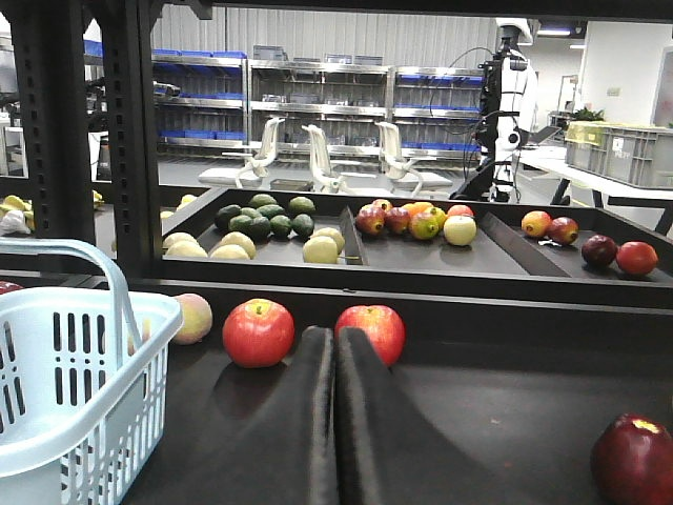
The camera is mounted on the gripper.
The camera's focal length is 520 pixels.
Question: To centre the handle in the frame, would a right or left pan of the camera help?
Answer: Left

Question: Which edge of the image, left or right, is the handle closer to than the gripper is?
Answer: Left

